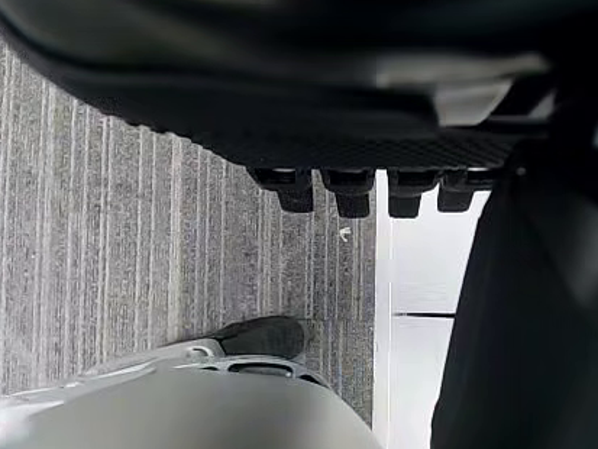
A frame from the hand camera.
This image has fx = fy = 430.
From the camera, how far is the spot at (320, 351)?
58.9 centimeters
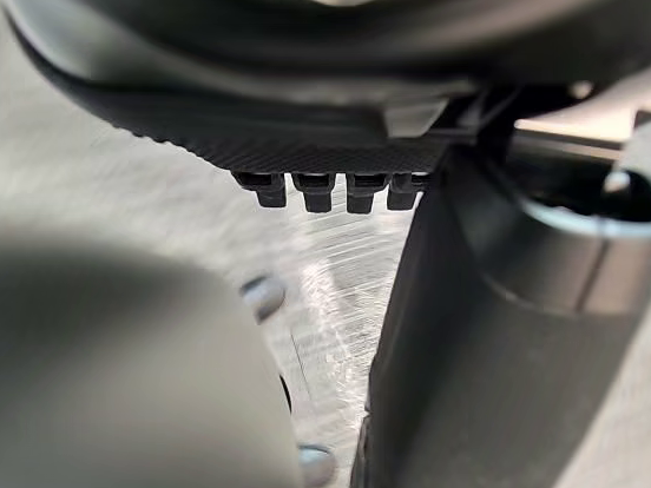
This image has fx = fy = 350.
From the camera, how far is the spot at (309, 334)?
57.4 centimeters
